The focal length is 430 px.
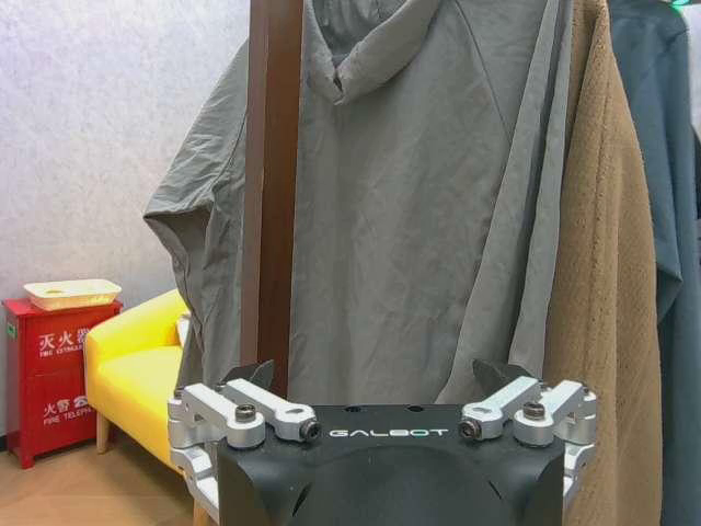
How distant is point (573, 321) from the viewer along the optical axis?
331mm

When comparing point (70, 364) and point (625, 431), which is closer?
point (625, 431)

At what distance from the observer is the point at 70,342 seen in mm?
1458

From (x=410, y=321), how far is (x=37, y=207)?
1.679 metres

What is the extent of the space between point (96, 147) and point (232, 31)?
2.729ft

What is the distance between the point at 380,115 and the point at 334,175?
78mm

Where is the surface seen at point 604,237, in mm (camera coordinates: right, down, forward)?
(194, -25, 331)

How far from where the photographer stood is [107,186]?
1.722m

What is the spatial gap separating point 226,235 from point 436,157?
0.282 m

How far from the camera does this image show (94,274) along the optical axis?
1714 millimetres

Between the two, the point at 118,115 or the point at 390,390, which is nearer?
the point at 390,390

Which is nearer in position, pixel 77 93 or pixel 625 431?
pixel 625 431

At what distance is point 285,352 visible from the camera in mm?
425

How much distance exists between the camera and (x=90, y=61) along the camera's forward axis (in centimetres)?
160.2

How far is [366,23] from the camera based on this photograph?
38.2 centimetres

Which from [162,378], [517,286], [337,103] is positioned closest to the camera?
[517,286]

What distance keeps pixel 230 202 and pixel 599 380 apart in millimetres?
416

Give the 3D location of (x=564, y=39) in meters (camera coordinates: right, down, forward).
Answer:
(0.144, -0.156, 0.292)

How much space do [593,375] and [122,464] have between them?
1.609m

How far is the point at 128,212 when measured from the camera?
1800 mm

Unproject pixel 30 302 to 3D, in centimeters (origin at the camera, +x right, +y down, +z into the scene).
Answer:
(-109.1, 11.5, 144.5)

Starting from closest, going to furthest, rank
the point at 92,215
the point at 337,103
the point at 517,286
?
the point at 517,286, the point at 337,103, the point at 92,215

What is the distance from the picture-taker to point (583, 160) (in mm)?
340
